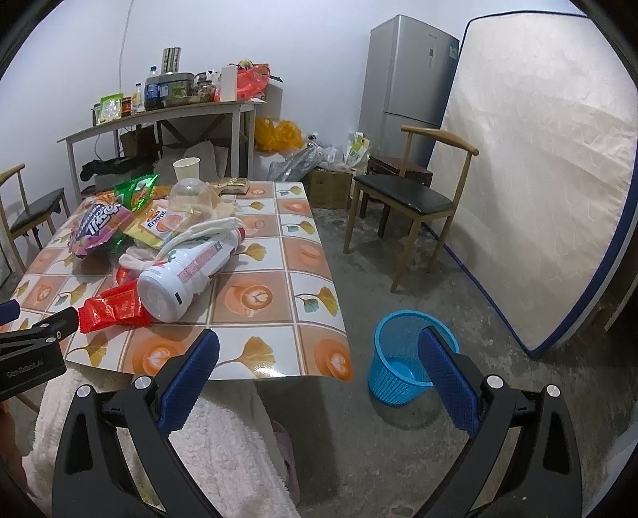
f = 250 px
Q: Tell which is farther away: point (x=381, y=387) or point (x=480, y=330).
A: point (x=480, y=330)
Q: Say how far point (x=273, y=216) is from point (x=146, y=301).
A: approximately 0.323 metres
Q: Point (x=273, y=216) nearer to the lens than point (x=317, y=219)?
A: yes
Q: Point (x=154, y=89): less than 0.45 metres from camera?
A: no
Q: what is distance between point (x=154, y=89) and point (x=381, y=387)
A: approximately 1.502 metres
